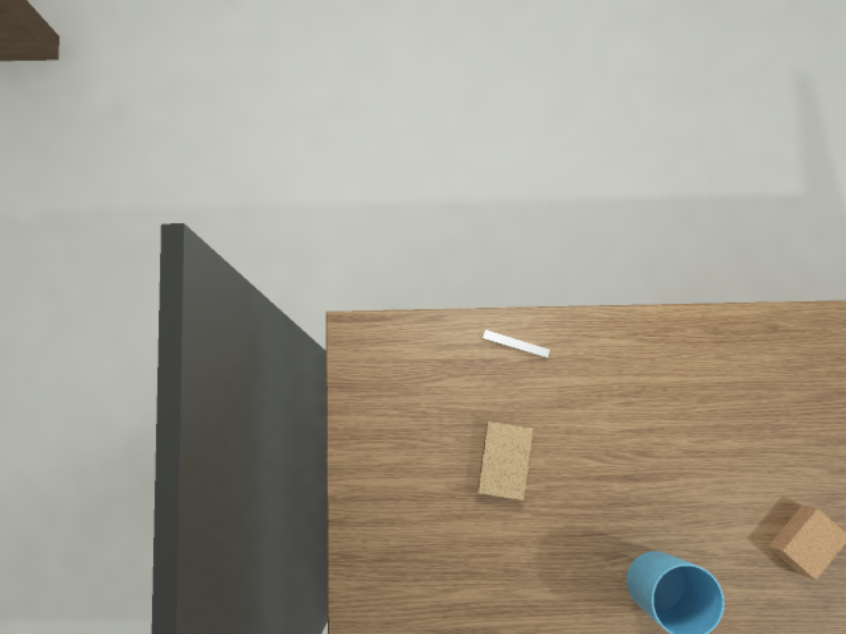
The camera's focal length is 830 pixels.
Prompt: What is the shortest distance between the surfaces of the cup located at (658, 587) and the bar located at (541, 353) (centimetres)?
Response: 29.1 centimetres

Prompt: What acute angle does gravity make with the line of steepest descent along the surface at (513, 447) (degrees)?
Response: 90°

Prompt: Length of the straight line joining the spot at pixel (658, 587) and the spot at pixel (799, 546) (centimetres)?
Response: 18.6 centimetres

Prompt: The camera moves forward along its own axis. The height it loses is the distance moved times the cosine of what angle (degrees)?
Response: 8°

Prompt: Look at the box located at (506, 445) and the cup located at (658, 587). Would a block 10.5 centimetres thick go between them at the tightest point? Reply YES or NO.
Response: YES

